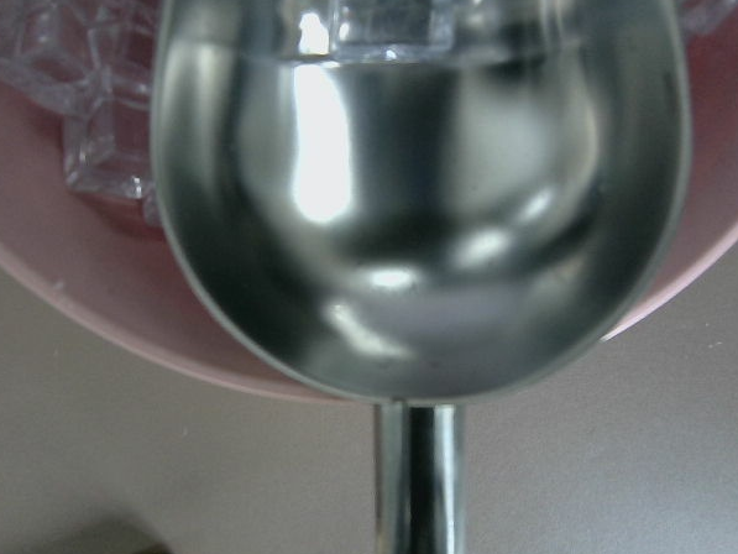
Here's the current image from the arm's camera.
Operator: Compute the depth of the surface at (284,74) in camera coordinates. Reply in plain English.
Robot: From the viewpoint of this photo, the surface at (284,74) is 11.9 centimeters away.
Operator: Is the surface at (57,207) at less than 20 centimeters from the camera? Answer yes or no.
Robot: Yes.
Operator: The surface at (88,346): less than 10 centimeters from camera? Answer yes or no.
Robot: No.
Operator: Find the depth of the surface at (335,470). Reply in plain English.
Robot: The depth at the surface at (335,470) is 22.4 centimeters.
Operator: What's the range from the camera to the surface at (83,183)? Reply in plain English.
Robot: Along the camera's viewing axis, the surface at (83,183) is 13.4 centimeters out.
